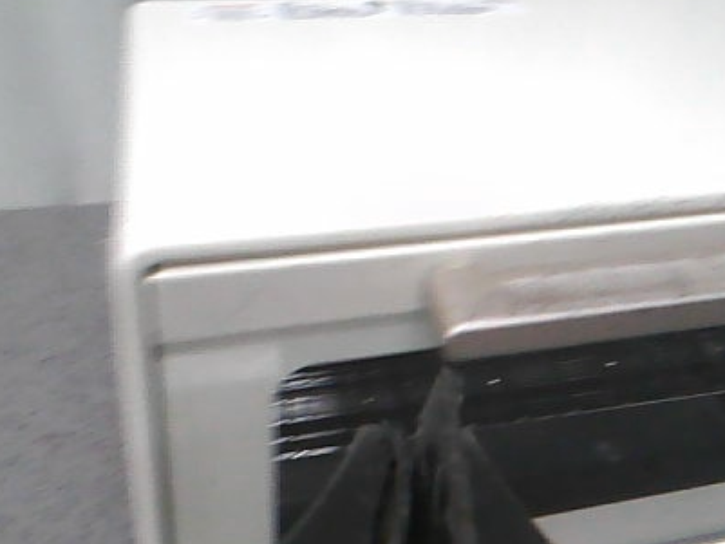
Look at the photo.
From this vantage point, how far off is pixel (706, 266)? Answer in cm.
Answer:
That's 24.8 centimeters.
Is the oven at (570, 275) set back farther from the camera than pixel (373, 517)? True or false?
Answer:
true
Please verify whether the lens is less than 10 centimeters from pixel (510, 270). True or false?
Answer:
false
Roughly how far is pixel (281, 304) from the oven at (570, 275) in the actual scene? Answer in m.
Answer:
About 0.080 meters.
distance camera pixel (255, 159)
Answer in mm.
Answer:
Its depth is about 273 millimeters.
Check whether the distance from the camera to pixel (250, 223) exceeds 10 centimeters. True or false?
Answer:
true
